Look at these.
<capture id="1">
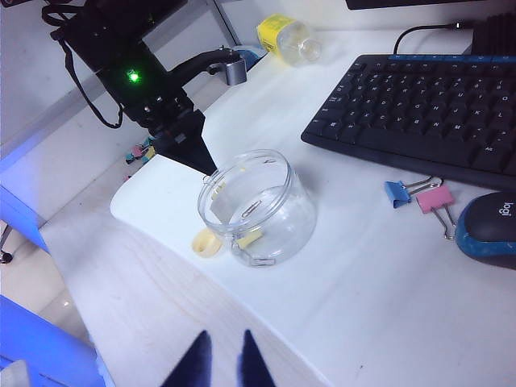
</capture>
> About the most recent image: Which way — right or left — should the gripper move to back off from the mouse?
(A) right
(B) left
(B)
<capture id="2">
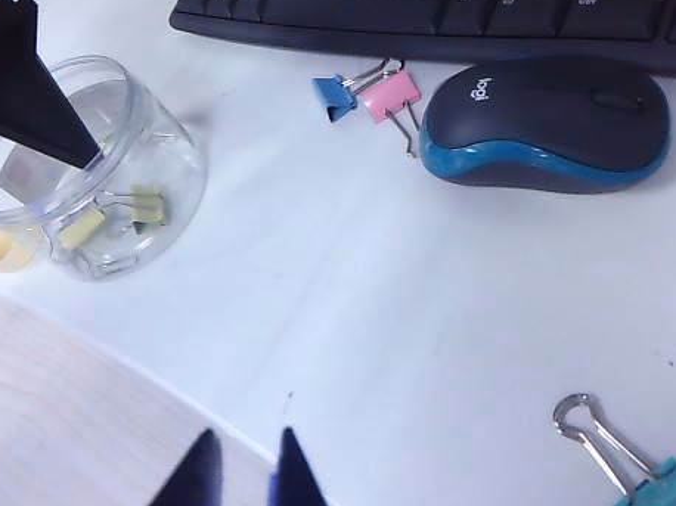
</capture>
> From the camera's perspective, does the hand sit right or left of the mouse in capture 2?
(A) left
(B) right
(A)
